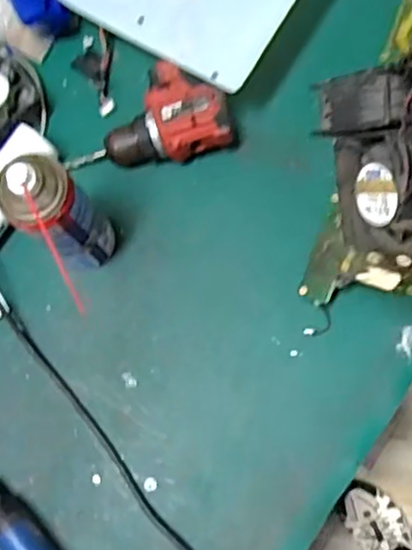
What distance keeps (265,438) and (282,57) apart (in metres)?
0.40

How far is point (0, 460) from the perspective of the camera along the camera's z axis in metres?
0.67

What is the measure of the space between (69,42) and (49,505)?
1.661ft

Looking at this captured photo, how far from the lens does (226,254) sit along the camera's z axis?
26.87 inches

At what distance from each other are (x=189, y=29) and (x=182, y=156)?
0.13 m

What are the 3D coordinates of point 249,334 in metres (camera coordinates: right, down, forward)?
(0.045, 0.062, 0.660)

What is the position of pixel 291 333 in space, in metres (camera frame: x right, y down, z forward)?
(0.087, 0.061, 0.657)

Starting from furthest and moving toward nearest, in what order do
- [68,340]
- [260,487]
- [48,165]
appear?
[68,340] → [260,487] → [48,165]

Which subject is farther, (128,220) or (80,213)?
(128,220)

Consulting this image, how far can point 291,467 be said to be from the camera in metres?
0.63

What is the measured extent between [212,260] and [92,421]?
20.8 cm

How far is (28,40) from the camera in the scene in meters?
0.76

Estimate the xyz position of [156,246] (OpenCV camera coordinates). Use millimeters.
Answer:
(-52, -29, 699)

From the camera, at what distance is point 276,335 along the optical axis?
657mm

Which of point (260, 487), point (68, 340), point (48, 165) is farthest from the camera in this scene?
point (68, 340)

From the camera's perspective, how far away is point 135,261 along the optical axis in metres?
0.70

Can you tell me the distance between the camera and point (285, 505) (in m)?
0.62

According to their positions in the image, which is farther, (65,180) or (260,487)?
(260,487)

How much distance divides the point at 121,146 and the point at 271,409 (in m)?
0.31

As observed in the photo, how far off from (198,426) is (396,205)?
0.32 metres

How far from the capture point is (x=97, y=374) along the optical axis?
0.68 meters

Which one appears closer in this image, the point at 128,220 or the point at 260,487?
the point at 260,487

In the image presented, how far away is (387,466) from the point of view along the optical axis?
4.260 ft
